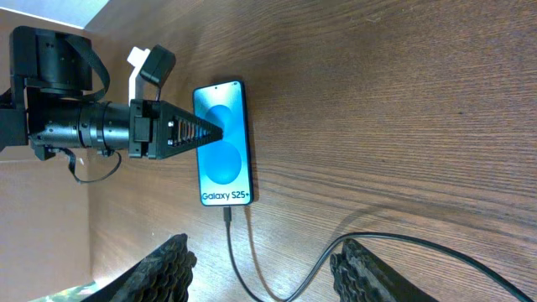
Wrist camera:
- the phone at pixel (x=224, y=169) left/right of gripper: Left.
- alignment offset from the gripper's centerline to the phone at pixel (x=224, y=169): 0.056 m left and 0.098 m down.
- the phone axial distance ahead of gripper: 0.240 m.
